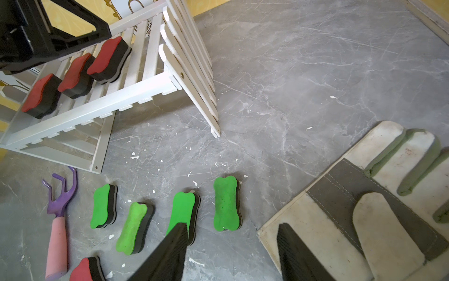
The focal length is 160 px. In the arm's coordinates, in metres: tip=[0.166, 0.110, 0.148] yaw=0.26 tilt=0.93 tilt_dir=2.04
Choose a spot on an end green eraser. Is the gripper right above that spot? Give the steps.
End green eraser: pixel (105, 194)
Where the gripper would land: (258, 226)
Error right in the picture ≈ -0.286 m
Error up in the picture ≈ 0.047 m
Picture right, in the arm's axes = (cos(yaw), sin(yaw)) = (cos(0.26), sin(0.26)) = (0.966, 0.257)
Picture up, in the arm's axes = (-sin(yaw), cos(yaw)) = (-0.257, 0.966)
Move = error right * picture right + error up * picture up = -0.286 * (0.966, 0.257) + 0.047 * (-0.257, 0.966) = (-0.288, -0.028) m
Goal = tip + move = (0.166, 0.110) + (-0.288, -0.028) = (-0.122, 0.082) m
Distance to move = sqrt((-0.288)^2 + (-0.028)^2) = 0.289 m
Lined up (within 0.02 m)? 0.289 >= 0.02, so no
